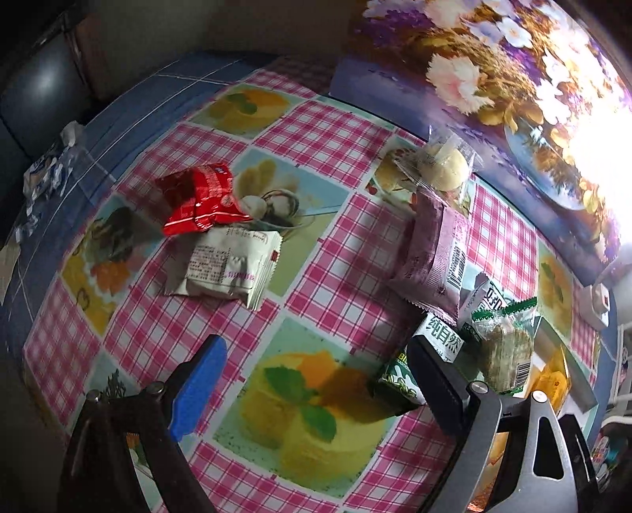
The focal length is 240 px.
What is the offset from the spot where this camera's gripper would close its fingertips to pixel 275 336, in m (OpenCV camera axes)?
(-0.028, 0.012, 0.039)

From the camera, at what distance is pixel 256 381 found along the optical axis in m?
0.157

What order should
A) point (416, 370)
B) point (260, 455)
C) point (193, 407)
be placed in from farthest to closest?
1. point (260, 455)
2. point (416, 370)
3. point (193, 407)

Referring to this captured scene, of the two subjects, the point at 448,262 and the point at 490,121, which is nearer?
the point at 448,262

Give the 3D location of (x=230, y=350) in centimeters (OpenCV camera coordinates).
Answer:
(-6.2, 5.8, 16.3)

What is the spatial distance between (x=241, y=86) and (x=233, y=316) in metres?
0.335

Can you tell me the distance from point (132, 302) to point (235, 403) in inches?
4.80

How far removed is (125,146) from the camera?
0.226 m

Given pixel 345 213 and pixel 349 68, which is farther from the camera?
pixel 349 68

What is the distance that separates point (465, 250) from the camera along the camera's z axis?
0.556 feet

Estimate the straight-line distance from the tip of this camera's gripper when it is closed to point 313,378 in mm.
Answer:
51

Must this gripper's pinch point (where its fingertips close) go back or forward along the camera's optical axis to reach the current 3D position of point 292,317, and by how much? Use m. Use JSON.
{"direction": "forward", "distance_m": 0.044}

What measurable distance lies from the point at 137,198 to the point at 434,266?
287 mm

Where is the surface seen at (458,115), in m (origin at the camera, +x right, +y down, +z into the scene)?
(0.172, -0.188, 0.210)

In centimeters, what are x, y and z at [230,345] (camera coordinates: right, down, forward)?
(-6.2, 5.4, 16.4)

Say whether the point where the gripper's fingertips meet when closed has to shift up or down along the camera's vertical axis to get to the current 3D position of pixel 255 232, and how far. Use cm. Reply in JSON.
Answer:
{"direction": "up", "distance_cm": 6.4}

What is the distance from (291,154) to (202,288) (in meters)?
0.158

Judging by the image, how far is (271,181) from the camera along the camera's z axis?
21.4 centimetres

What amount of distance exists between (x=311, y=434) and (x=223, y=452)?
6.9 cm

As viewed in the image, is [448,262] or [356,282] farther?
[356,282]

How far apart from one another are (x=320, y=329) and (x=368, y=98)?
0.944 ft

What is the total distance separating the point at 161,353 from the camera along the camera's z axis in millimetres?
154

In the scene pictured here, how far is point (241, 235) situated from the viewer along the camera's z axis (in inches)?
6.81

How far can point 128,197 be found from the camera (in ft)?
0.653

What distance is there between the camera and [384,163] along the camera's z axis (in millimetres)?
235

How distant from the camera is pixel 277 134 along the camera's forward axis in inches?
9.35

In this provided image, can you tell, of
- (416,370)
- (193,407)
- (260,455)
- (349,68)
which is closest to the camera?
(193,407)
